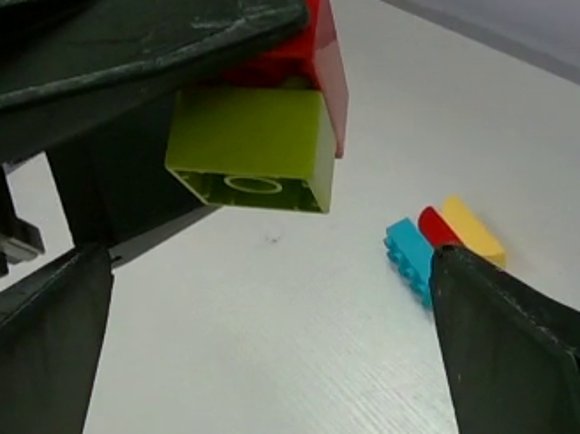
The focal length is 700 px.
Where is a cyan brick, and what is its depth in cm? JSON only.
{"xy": [413, 253], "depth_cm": 48.2}
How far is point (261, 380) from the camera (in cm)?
47.8
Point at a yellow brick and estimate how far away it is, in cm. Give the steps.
Position in the image: (476, 230)
Opposite edges: (444, 202), (504, 267)
Span in the image = sqrt((504 - 444)^2 + (267 - 202)^2) = 88 px
Real span: about 6.2 cm
Depth = focal length * real span / span in the image = 700 * 6.2 / 88 = 49.3 cm
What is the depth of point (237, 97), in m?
0.147
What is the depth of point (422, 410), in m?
0.435
